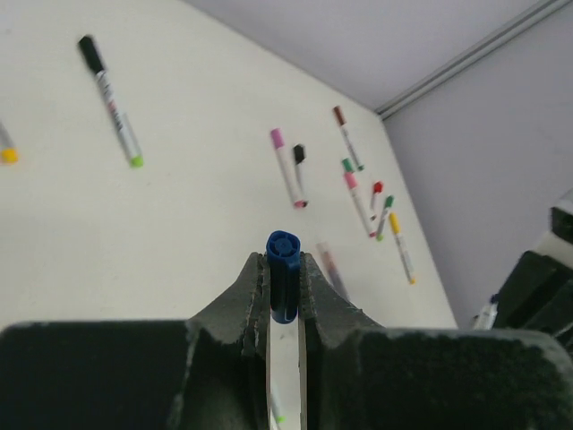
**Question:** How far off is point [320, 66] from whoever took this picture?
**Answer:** 0.713 m

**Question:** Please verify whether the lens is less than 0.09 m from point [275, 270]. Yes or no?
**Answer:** no

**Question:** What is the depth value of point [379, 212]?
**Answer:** 0.667 m

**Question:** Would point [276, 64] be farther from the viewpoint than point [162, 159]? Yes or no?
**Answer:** yes

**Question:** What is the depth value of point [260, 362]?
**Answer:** 0.084 m

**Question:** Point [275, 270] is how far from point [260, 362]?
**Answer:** 0.044 m

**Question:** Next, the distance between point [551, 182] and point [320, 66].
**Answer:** 0.506 m

